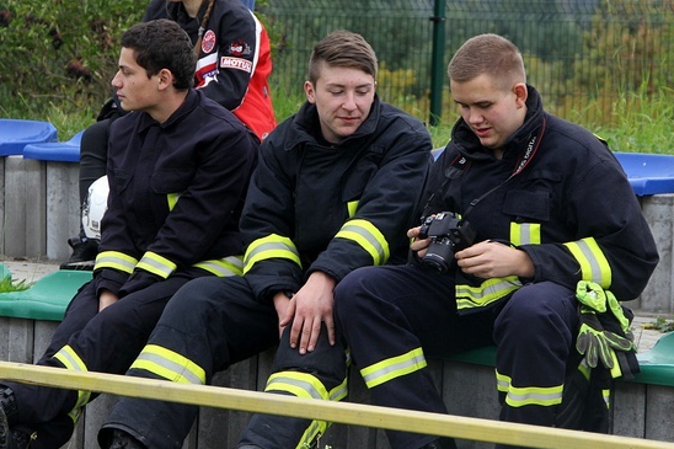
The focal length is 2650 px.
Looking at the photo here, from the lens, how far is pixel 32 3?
1753 centimetres

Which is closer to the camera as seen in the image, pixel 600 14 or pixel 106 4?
pixel 106 4

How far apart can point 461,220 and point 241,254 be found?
4.67ft

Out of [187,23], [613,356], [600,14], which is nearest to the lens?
[613,356]

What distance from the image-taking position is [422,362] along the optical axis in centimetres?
799

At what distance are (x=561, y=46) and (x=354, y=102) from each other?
1210 centimetres

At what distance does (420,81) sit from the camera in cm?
1992

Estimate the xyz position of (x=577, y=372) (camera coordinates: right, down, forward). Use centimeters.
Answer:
(69, 42, 762)

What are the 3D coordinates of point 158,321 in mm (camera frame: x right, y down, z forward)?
(-585, 317, 8665)

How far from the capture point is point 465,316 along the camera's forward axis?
8180 mm

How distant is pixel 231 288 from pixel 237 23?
2.68 m

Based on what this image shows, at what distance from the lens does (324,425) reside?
8.12m

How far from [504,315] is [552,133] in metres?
0.76

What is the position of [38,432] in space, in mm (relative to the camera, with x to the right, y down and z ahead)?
(-956, 666, 8507)

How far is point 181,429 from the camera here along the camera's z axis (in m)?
8.25

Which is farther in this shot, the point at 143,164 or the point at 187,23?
the point at 187,23

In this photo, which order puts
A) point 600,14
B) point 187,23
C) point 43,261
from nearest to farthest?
point 187,23 → point 43,261 → point 600,14

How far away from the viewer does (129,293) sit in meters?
9.03

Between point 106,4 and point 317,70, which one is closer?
point 317,70

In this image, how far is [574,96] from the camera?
61.8 feet

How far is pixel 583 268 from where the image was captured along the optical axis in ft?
25.1

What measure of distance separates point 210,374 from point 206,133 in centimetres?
103

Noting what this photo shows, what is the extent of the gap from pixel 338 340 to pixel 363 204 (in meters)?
0.58
